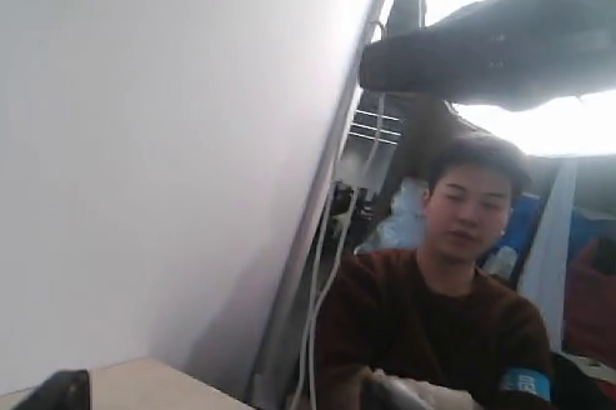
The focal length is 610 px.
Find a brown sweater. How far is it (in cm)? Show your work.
Pixel: (382, 320)
Opposite edges: (318, 328), (550, 362)
Size in the image = sqrt((550 - 318)**2 + (362 - 328)**2) = 234 px
Physical size ~ 46.2 cm
Depth = focal length * physical size / size in the image = 610 * 46.2 / 234 = 120.4 cm
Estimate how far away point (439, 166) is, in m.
1.289
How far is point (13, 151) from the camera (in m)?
0.705
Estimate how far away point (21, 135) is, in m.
0.710
